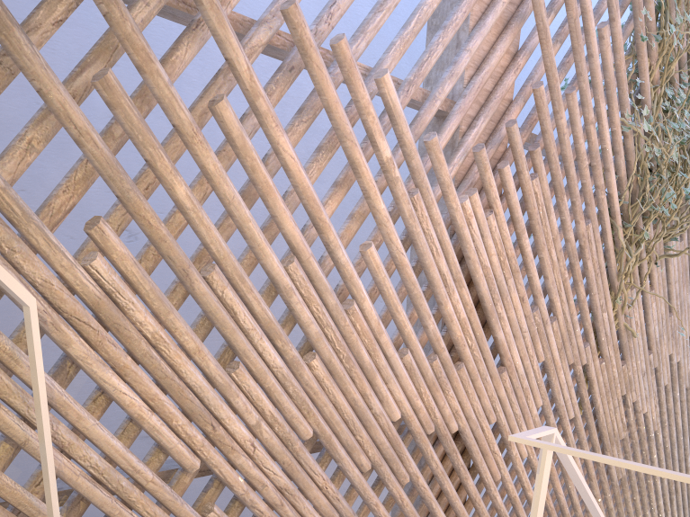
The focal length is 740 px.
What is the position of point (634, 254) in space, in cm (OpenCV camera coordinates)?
(103, -2, 283)

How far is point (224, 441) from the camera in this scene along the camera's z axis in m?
1.43

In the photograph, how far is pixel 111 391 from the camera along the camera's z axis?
1251 mm

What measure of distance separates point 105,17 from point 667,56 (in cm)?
222

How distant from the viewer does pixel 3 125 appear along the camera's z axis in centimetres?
284

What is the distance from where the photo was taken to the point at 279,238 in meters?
3.63

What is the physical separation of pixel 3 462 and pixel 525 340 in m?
1.63

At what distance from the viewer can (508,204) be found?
7.35 ft

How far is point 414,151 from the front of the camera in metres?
1.86

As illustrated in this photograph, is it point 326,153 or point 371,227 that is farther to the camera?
point 371,227

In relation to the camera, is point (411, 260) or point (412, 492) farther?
point (411, 260)

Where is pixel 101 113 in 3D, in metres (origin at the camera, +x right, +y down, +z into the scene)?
(-0.84, -0.45, 3.08)

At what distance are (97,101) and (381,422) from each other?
178cm

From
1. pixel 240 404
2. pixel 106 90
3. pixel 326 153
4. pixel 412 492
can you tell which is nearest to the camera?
pixel 106 90

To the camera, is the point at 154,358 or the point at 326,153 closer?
the point at 154,358

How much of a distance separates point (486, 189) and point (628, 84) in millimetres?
1031

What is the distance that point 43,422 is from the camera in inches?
44.2

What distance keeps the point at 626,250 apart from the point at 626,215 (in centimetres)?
12

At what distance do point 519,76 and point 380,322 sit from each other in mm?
3291

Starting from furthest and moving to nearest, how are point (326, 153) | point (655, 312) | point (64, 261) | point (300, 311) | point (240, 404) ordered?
point (655, 312) > point (326, 153) > point (300, 311) > point (240, 404) > point (64, 261)

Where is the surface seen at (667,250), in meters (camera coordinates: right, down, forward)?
(1.30, -0.04, 3.20)

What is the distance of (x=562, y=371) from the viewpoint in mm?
2590

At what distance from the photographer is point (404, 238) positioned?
196cm
